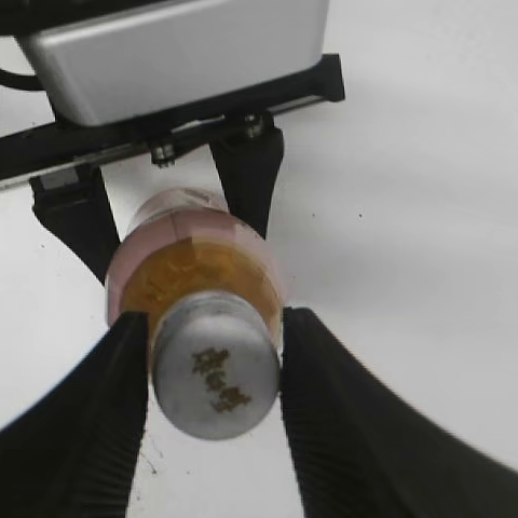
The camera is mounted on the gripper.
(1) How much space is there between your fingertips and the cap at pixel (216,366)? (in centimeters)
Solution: ~0.7 centimetres.
